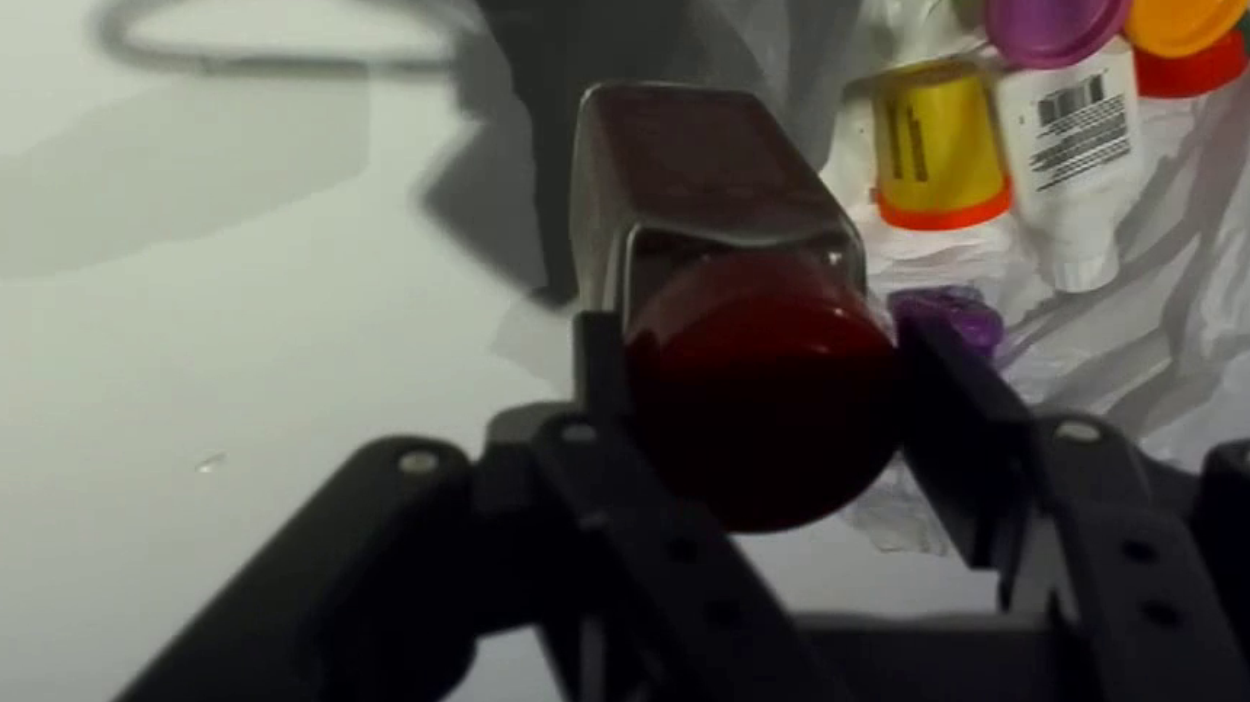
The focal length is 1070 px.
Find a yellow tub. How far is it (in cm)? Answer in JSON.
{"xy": [941, 140], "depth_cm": 39.9}
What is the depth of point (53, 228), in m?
0.394
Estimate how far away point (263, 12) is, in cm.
37.1
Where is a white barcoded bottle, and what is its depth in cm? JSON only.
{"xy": [1076, 148], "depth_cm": 41.5}
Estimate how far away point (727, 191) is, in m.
0.188
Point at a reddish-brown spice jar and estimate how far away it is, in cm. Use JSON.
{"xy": [711, 148], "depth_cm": 20.8}
